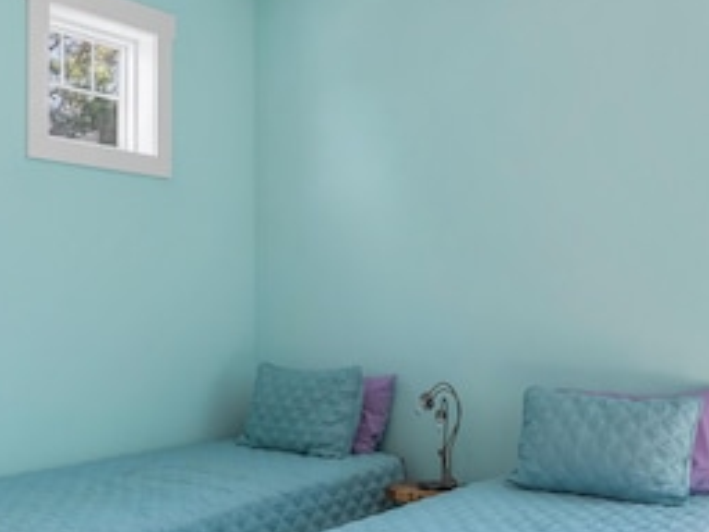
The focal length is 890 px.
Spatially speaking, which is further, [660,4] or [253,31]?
[253,31]

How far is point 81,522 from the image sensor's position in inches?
100

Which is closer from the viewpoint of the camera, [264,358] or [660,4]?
[660,4]

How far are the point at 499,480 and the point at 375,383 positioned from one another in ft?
2.80

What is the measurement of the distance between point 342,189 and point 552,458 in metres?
1.67

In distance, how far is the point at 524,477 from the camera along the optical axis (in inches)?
115

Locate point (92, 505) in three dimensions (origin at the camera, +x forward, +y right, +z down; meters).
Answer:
(2.73, -0.81, 0.74)

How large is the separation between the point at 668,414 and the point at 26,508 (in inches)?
78.2

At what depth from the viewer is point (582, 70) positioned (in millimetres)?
3312

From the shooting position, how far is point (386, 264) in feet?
12.6

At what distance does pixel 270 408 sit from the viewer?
12.2ft

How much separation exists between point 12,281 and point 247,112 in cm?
150

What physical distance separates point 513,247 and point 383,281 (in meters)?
0.64

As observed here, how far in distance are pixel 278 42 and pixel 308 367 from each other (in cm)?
154

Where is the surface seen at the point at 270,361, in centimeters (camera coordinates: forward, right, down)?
(423, -40, 46)

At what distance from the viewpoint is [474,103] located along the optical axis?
359cm

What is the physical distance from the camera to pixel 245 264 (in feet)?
14.1

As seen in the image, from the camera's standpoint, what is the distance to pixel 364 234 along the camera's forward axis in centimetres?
393

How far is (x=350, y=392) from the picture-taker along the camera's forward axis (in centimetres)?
362

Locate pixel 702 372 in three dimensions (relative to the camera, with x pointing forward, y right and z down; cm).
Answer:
(299, 117, 36)
